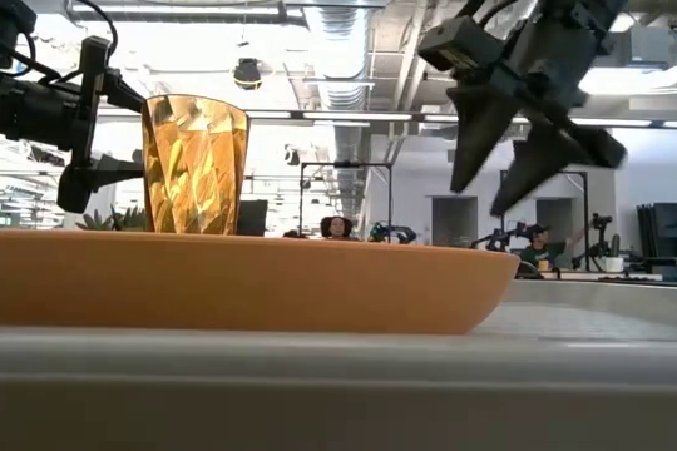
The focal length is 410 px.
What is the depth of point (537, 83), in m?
0.299
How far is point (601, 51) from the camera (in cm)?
29.2
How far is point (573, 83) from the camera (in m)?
0.285
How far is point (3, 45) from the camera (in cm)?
39.0
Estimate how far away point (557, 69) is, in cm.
27.7
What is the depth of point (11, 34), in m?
0.397
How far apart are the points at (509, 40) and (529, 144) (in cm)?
8.2
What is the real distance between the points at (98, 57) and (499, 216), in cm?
39.3
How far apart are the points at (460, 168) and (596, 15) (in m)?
0.135
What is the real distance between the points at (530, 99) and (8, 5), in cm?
48.1
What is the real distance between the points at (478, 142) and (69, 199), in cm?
41.9
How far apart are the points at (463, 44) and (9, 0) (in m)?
0.432
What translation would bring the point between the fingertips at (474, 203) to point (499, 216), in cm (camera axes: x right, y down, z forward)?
2.1, 1.0, 0.3
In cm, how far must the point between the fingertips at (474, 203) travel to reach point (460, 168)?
3.4
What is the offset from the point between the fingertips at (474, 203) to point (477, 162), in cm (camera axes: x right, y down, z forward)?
-0.6, -2.8, -2.5
